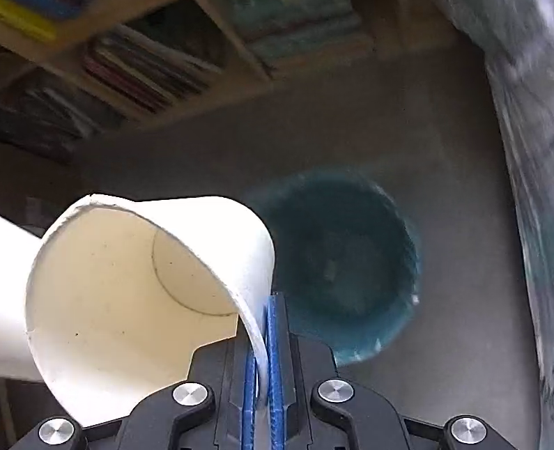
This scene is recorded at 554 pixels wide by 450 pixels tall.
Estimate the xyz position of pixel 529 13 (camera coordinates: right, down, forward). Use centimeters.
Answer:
(27.2, -22.0, 35.6)

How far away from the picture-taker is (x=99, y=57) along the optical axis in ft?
2.22

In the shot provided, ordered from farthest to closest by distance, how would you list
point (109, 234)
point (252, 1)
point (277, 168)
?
point (277, 168) → point (252, 1) → point (109, 234)

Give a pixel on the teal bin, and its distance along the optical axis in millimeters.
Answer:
(340, 266), 728 millimeters

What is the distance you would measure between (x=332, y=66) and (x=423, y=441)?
83.9cm

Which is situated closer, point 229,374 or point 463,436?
point 463,436

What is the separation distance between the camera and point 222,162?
87.9 centimetres

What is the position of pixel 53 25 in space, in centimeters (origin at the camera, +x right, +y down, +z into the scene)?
(-35.5, -31.5, 56.0)

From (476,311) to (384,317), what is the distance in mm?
222

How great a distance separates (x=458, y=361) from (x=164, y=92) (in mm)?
790

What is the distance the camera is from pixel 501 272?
69.9 cm

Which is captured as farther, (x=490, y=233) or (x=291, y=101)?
(x=291, y=101)

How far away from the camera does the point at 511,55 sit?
0.45m

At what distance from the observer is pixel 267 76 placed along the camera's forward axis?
2.695 ft

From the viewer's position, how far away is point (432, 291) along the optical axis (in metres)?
0.73

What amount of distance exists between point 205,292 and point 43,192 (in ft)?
2.75

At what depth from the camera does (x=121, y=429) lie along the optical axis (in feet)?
0.22

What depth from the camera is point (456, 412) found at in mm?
687
